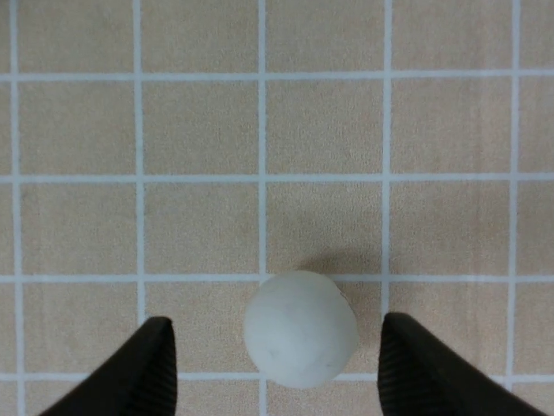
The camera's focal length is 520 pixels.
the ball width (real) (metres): 0.038
